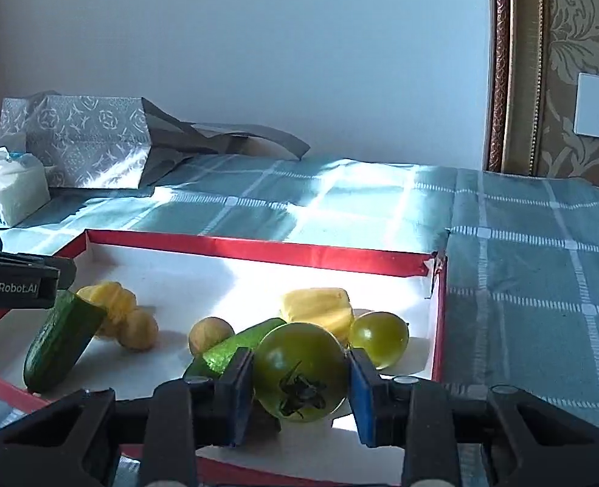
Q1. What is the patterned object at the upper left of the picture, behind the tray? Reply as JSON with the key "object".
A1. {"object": "grey patterned bag"}

Q2. From where this photo was taken, how far away is the blue checked tabletop seen at [578, 270]?
A2. Estimated at 13.5 inches.

Q3. Please tell me the depth of point [38, 292] as seen from the camera.
A3. Around 6.4 inches.

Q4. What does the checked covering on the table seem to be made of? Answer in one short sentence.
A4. It seems to be made of woven fabric.

Q5. Depth to the red-rimmed box seen at [265, 249], please.
A5. About 13.9 inches.

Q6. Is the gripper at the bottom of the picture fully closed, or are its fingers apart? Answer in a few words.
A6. Fingers apart, around an object.

